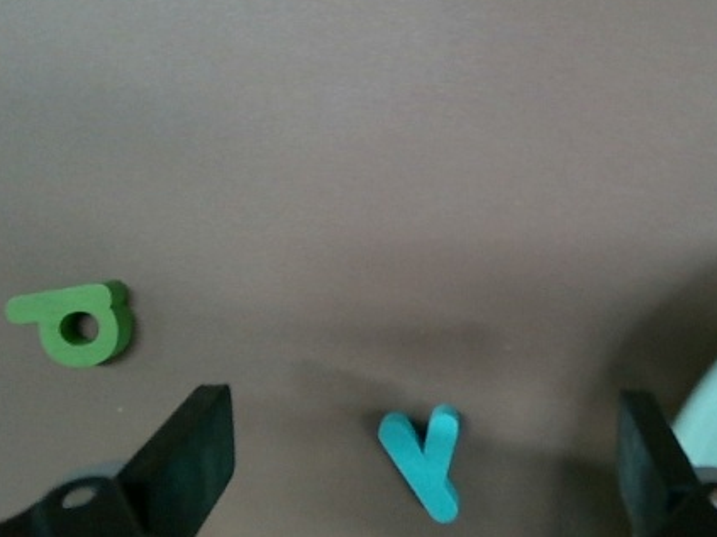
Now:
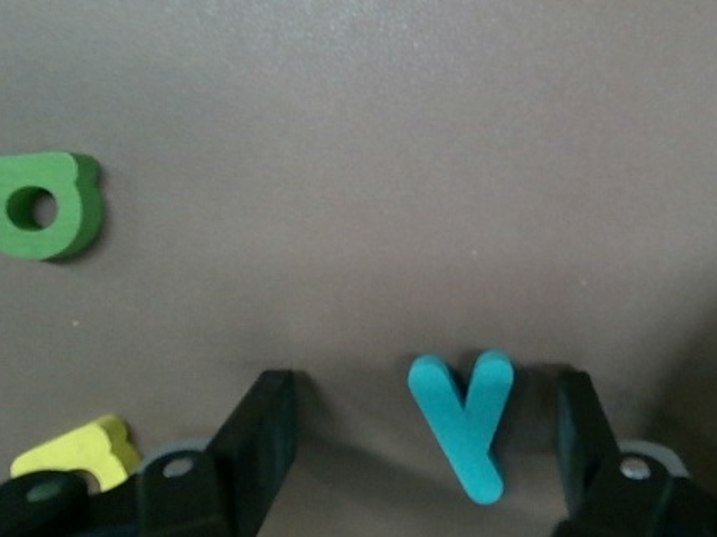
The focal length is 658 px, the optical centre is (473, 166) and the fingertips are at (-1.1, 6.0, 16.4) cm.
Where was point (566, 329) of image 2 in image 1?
[496, 390]
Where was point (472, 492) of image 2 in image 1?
[433, 513]
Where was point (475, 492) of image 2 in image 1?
[436, 513]
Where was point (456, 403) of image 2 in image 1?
[417, 447]
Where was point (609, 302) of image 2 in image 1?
[528, 366]
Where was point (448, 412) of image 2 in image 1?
[410, 456]
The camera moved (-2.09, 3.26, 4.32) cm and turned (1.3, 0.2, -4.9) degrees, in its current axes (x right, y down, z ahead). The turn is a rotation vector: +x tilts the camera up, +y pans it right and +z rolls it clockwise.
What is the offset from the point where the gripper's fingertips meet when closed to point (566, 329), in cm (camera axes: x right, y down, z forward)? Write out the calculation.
In image 1: (496, 390)
Lens distortion: small
Corrected for the turn = (496, 390) rotated by (-1.3, -0.2, 4.9) degrees = (474, 408)
Disparity in x = 474 - 566 = -92 px
Pixels from centre = 474 - 473 = 1 px
Depth = (focal length · move right - pixels from centre · move ahead) / disparity = (658 · (-2.09) - 1 · 4.32) / (-92) = (-1375.22 - 4.32) / (-92) = -1379.54 / (-92) = 15.0 cm
Right of the camera = (x - centre x) · depth / focal length = (566 - 473) · 15.0 / 658 = 2.1 cm
Down from the camera = (y - centre y) · depth / focal length = (329 - 166) · 15.0 / 658 = 3.7 cm
From the fingertips = (right, down, depth) - fingertips = (2.1, 3.7, 15.0) - (-1.1, 6.0, 16.4) = (3.2, -2.3, -1.4) cm
Between the fingers? no
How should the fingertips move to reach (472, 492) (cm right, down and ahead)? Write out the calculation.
In image 1: (433, 513)
Lens distortion: small
Corrected for the turn = (433, 513) rotated by (-1.3, -0.2, 4.9) degrees = (400, 528)
Disparity in x = 400 - 472 = -72 px
Pixels from centre = 400 - 473 = -73 px
Depth = (focal length · move right - pixels from centre · move ahead) / disparity = (658 · (-2.09) - (-73) · 4.32) / (-72) = (-1375.22 - (-315.36)) / (-72) = -1059.86 / (-72) = 14.7 cm
Right of the camera = (x - centre x) · depth / focal length = (472 - 473) · 14.7 / 658 = 0.0 cm
Down from the camera = (y - centre y) · depth / focal length = (492 - 166) · 14.7 / 658 = 7.3 cm
From the fingertips = (right, down, depth) - fingertips = (0.0, 7.3, 14.7) - (-1.1, 6.0, 16.4) = (1.1, 1.3, -1.7) cm
Between the fingers? maybe
